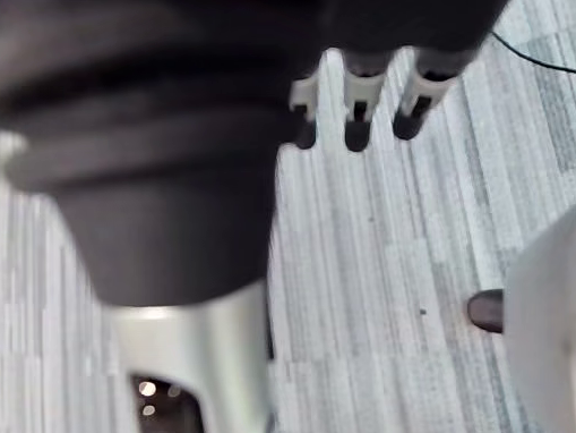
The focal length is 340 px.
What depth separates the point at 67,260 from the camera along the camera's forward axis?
45.08 inches

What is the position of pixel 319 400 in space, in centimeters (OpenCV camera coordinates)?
(6.2, 35.7, 64.7)

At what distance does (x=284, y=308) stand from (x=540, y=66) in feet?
2.131

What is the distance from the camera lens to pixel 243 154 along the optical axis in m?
0.061

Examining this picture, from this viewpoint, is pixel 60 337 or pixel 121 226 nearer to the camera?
pixel 121 226

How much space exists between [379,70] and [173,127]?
0.276 ft

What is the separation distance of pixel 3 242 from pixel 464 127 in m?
1.633

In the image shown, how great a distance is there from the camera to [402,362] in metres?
0.589

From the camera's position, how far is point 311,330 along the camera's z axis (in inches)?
26.83

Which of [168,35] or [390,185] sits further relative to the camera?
[390,185]

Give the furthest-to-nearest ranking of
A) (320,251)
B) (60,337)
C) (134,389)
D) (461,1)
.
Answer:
(60,337) → (320,251) → (134,389) → (461,1)

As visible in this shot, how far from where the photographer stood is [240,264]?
66mm

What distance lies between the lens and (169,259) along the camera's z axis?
0.259 ft

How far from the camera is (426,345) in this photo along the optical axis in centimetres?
57.6

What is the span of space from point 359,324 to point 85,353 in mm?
853

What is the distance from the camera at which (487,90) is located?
0.606 meters

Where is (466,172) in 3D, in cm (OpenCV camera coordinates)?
(31.9, -7.8, 59.6)

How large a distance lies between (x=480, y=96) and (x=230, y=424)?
69.2 centimetres

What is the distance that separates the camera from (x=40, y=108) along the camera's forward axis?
7.0 cm

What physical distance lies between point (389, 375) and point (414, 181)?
0.357 m

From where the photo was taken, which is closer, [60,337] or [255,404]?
[255,404]

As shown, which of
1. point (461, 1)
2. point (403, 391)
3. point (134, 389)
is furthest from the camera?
point (403, 391)

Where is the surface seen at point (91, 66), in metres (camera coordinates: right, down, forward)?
(-0.036, -0.027, 0.065)
